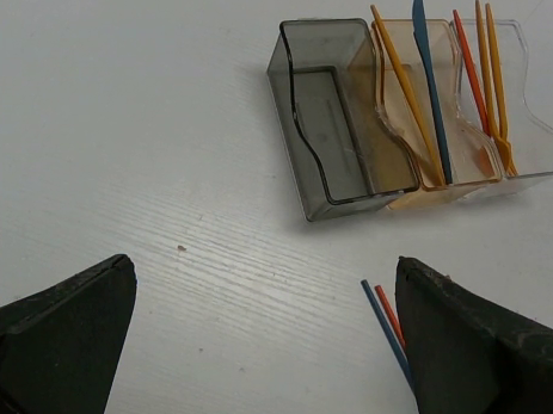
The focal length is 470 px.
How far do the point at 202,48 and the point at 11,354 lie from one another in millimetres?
389

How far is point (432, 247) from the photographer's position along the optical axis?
16.80 inches

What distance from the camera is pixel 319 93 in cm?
44.6

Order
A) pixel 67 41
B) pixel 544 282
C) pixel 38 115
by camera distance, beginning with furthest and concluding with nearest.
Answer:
pixel 544 282, pixel 67 41, pixel 38 115

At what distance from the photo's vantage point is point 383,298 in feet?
1.30

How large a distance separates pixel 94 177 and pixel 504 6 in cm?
50.2

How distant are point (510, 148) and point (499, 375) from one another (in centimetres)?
44.2

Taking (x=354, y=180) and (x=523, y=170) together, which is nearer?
(x=354, y=180)

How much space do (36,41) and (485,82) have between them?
1.328 feet

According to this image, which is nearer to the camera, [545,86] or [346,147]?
[346,147]

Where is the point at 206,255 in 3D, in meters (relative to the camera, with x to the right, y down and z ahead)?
(-0.056, 0.039, 0.373)

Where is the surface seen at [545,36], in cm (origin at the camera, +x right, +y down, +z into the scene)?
(32.1, -20.4, 55.5)

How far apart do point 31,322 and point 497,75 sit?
0.47 m

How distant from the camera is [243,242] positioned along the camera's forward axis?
1.261 ft

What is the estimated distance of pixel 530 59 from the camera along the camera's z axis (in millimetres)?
538

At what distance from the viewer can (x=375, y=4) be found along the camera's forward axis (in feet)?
1.65

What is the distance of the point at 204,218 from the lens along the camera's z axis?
38.2 centimetres

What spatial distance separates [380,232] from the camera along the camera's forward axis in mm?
418

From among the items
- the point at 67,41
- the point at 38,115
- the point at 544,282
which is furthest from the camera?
the point at 544,282

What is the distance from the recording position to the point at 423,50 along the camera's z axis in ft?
1.38

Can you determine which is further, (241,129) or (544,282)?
(544,282)

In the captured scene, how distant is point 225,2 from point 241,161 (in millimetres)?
165

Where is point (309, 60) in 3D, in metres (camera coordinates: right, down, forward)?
(0.031, -0.135, 0.433)
